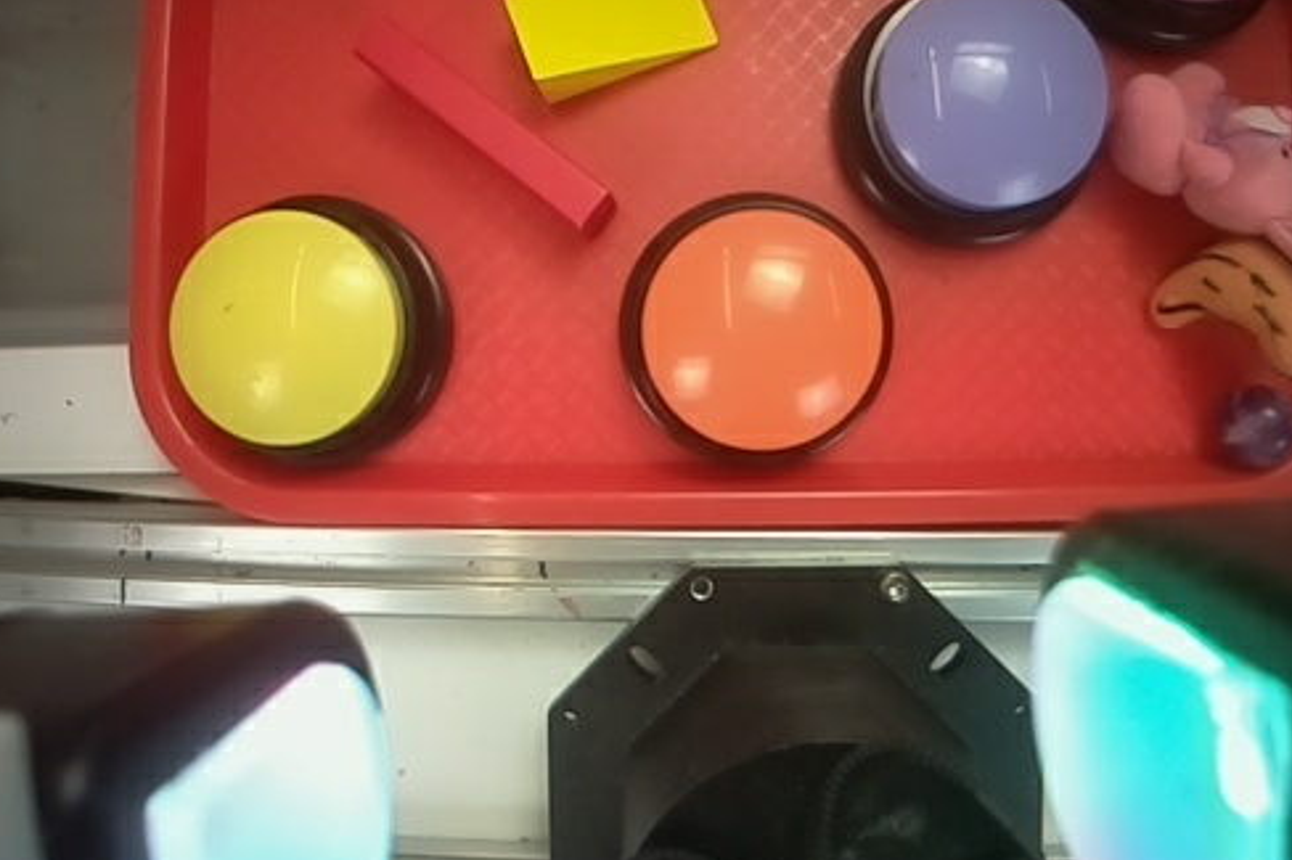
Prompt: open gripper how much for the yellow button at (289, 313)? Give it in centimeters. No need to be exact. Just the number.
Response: 7

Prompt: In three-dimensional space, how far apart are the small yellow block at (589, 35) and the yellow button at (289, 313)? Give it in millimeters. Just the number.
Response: 124

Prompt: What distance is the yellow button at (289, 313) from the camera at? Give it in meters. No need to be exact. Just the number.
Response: 0.25

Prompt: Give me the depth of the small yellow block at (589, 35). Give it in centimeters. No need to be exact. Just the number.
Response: 27

